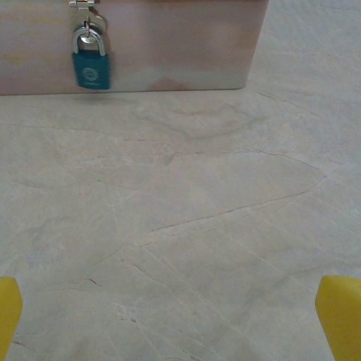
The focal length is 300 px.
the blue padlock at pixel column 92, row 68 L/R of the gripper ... Left
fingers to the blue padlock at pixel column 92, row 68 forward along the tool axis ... 147mm
